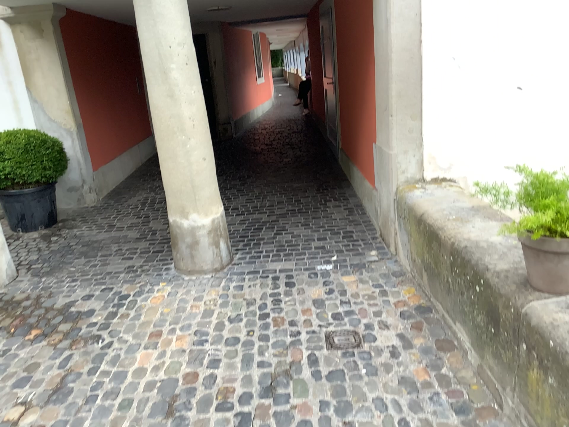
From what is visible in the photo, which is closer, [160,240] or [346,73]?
[160,240]

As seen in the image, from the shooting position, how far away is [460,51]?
10.0 ft

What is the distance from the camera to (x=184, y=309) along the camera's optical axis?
3172 millimetres

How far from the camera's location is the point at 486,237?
2.48 m

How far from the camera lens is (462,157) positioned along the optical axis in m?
3.26

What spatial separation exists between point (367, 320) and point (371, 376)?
1.72ft

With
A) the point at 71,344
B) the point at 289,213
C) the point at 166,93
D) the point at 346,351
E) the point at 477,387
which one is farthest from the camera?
the point at 289,213

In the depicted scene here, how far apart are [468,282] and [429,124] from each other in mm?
1383

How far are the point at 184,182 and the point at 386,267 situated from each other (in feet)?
5.27

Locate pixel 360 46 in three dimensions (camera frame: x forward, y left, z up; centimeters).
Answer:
(424, -72, 150)

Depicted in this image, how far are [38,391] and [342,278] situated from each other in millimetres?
2029

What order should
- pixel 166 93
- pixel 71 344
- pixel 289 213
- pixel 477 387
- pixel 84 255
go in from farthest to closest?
1. pixel 289 213
2. pixel 84 255
3. pixel 166 93
4. pixel 71 344
5. pixel 477 387

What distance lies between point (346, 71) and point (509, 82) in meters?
2.10

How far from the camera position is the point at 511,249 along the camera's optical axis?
2301mm

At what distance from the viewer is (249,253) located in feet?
13.1

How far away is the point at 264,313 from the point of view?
120 inches

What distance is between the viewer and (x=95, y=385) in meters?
2.47

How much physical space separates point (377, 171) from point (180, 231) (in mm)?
1555

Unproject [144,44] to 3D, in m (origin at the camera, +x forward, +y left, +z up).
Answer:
(3.07, 0.88, 1.10)

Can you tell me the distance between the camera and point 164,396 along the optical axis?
7.70 ft

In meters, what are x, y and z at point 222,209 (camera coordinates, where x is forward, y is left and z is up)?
(3.56, 0.43, 0.04)

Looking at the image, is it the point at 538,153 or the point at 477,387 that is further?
the point at 538,153

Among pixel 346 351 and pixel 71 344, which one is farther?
pixel 71 344
